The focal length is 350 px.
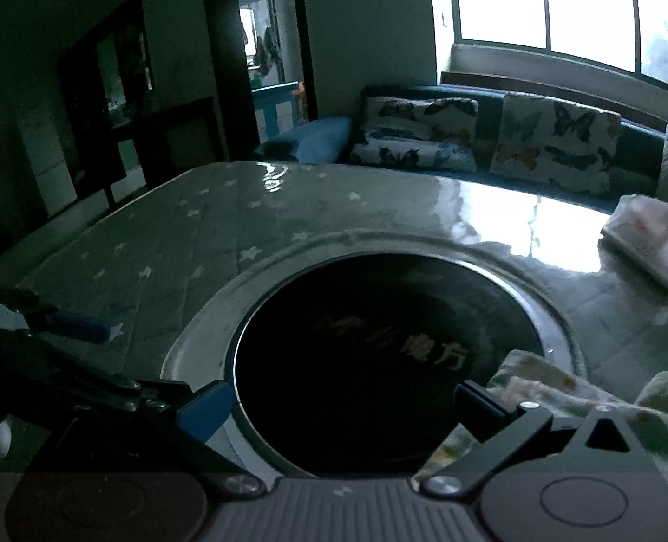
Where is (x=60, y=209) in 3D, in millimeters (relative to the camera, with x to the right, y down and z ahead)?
(-3329, -828, 3177)

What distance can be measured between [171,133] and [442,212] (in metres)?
2.959

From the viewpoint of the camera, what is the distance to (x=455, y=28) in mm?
1925

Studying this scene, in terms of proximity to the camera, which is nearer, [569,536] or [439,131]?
[569,536]

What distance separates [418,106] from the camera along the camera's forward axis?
1.557 metres

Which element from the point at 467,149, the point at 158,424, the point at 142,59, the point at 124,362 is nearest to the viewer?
the point at 158,424

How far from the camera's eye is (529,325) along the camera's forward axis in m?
0.234

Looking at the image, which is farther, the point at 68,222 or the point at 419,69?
the point at 68,222

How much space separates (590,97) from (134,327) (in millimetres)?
2308

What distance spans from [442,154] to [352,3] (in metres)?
1.093

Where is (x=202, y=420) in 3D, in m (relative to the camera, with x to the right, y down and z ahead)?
(-0.043, 0.048, 0.100)

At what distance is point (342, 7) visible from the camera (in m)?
1.586

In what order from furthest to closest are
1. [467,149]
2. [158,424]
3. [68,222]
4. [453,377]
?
[68,222] > [467,149] > [453,377] > [158,424]

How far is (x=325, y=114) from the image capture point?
2024 millimetres

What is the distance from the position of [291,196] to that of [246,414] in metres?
0.345

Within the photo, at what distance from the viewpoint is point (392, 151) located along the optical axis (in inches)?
60.22

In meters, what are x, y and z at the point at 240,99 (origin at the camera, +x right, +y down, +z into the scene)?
(-0.753, -1.399, 2.471)

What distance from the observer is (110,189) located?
245.9cm

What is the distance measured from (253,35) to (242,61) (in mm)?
1369

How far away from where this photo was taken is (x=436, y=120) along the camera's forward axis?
1.540 metres

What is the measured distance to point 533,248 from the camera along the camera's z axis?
1.042 feet

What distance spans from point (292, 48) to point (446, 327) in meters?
4.314
